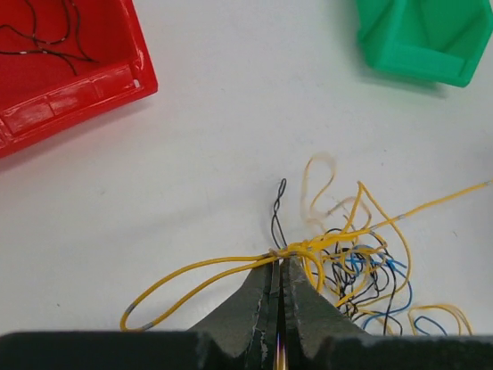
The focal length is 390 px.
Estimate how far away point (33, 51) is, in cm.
28.9
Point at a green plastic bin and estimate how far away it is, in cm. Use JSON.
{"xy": [447, 36], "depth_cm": 44.0}
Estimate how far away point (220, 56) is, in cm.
35.8
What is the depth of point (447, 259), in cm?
37.4
